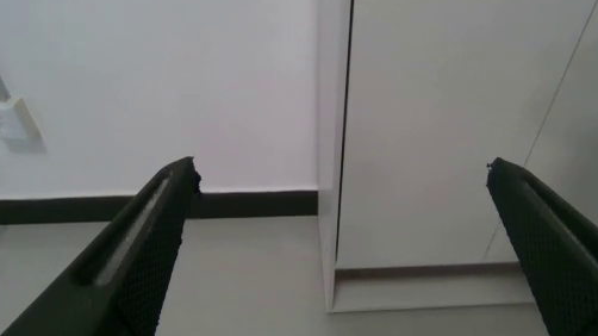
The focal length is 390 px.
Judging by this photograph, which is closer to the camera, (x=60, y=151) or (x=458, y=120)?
(x=458, y=120)

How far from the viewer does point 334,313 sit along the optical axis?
748 mm

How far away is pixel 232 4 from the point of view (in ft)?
2.221

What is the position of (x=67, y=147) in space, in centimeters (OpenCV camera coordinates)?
(-48.2, -4.3, 82.1)

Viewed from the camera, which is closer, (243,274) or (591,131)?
(591,131)

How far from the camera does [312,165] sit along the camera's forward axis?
87.2 cm

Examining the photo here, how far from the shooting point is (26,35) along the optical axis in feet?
2.282

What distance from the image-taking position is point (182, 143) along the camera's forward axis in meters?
0.827

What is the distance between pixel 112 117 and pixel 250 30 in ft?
1.083

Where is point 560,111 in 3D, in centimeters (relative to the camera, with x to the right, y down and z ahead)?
(33.3, -7.2, 48.3)

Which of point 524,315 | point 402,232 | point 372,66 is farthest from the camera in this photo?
point 524,315

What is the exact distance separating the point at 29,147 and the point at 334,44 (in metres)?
0.709

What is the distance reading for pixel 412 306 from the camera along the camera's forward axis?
0.741m

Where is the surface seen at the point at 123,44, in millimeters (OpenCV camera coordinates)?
(-313, -219, 709)

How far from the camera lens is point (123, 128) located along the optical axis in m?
0.801

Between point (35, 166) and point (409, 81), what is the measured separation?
80.1cm

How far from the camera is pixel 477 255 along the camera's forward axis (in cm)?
63.7

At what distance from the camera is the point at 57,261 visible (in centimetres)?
84.6

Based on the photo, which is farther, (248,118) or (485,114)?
(248,118)

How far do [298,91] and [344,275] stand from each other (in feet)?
1.242

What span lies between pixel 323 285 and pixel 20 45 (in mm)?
715

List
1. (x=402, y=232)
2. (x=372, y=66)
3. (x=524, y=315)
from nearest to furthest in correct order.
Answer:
(x=372, y=66) → (x=402, y=232) → (x=524, y=315)

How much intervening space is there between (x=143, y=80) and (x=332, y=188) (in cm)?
43.9
